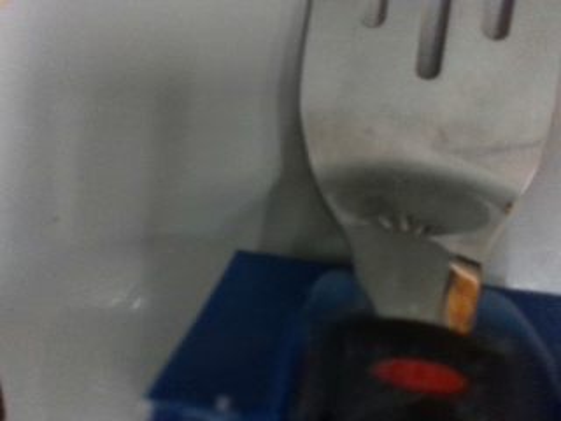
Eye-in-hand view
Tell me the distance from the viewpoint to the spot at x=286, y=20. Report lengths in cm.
9.7 cm
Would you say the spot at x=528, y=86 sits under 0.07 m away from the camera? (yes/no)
no
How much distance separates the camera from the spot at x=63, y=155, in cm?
9.7 cm
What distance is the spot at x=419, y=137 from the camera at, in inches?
3.5 in
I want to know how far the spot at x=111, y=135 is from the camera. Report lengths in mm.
97 mm
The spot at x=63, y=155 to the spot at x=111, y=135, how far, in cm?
0.9 cm
